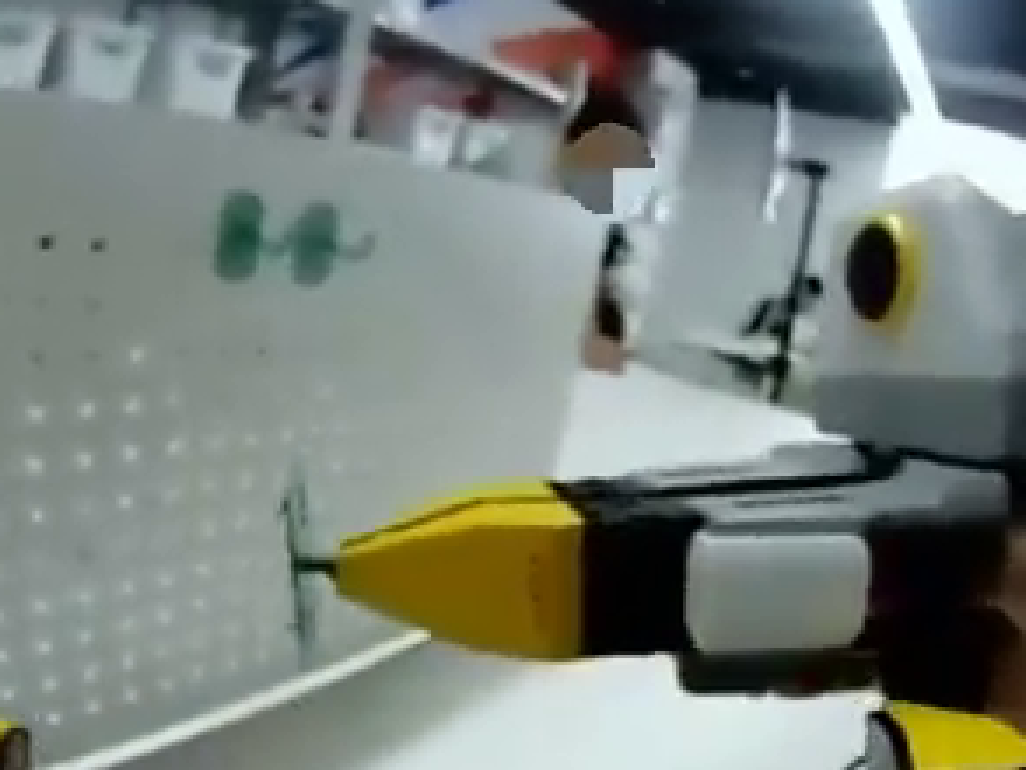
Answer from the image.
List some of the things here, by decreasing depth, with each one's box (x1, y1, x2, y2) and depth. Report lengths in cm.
- white storage bin: [455, 119, 511, 172]; 337.6 cm
- white storage bin: [410, 105, 466, 168]; 318.2 cm
- white storage bin: [144, 35, 252, 119]; 213.1 cm
- white storage bin: [46, 18, 151, 102]; 190.3 cm
- green plastic hook: [287, 200, 375, 287]; 40.2 cm
- green plastic hook: [214, 189, 266, 284]; 36.5 cm

